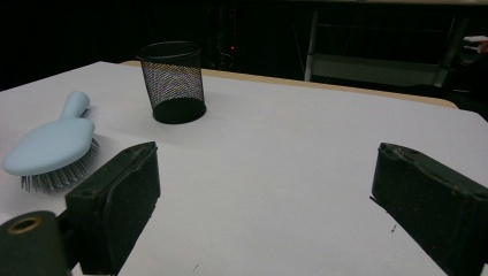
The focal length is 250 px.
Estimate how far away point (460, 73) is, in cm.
143.7
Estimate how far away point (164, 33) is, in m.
1.52
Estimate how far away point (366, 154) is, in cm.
29.7
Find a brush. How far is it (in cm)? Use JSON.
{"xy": [51, 156], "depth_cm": 22.8}
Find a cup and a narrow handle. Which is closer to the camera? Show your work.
Cup: pixel (169, 59), depth ~ 31.1 cm
Narrow handle: pixel (76, 104), depth ~ 37.5 cm
Comparison: 31.1 < 37.5
Closer: cup
